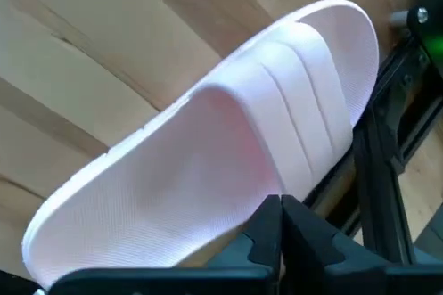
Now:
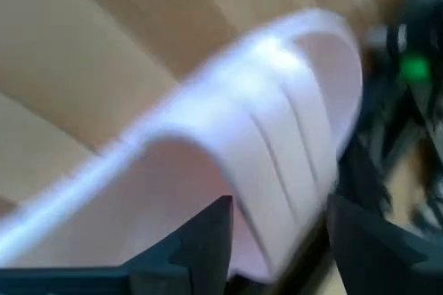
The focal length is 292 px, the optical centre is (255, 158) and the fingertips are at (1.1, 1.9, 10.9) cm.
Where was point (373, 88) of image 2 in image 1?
[393, 64]
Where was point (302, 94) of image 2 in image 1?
[316, 61]
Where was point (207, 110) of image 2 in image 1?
[237, 71]
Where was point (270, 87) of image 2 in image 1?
[287, 53]
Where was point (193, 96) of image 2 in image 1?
[228, 63]
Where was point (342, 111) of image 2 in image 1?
[359, 85]
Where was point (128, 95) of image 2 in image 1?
[184, 68]
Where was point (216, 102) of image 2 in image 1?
[244, 65]
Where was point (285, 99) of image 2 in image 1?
[300, 62]
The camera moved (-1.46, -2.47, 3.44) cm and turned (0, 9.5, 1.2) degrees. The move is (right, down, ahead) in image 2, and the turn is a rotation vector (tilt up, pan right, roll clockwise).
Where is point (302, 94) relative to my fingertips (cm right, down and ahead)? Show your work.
In image 1: (316, 61)
Lens distortion: small
Corrected for the turn = (316, 61) rotated by (0, -9.5, -1.2) degrees = (265, 62)
Disparity in x = 265 - 302 = -37 px
Pixels from centre = 265 - 255 = 10 px
Depth = (focal length * move right - pixels from centre * move ahead) / disparity = (292 * (-1.46) - 10 * 3.44) / (-37) = (-426.32 - 34.4) / (-37) = -460.72 / (-37) = 12.5 cm
Right of the camera = (x - centre x) * depth / focal length = (302 - 255) * 12.5 / 292 = 2.0 cm
Down from the camera = (y - centre y) * depth / focal length = (94 - 158) * 12.5 / 292 = -2.7 cm
From the fingertips = (right, down, depth) - fingertips = (2.0, -2.7, 12.5) - (1.1, 1.9, 10.9) = (0.9, -4.6, 1.6) cm
Would closing now pinch that exact spot? no
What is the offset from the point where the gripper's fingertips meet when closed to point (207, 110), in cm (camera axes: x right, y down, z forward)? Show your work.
In image 1: (237, 71)
Lens distortion: small
Corrected for the turn = (237, 71) rotated by (0, -9.5, -1.2) degrees = (186, 70)
Disparity in y = 70 - 110 = -40 px
Pixels from centre = 70 - 158 = -88 px
Depth = (focal length * move down - pixels from centre * move ahead) / disparity = (292 * (-2.47) - (-88) * 3.44) / (-40) = (-721.24 - (-302.72)) / (-40) = -418.52 / (-40) = 10.5 cm
Right of the camera = (x - centre x) * depth / focal length = (207 - 255) * 10.5 / 292 = -1.7 cm
Down from the camera = (y - centre y) * depth / focal length = (110 - 158) * 10.5 / 292 = -1.7 cm
From the fingertips = (right, down, depth) - fingertips = (-1.7, -1.7, 10.5) - (1.1, 1.9, 10.9) = (-2.8, -3.6, -0.4) cm
Would closing now pinch that exact spot? no
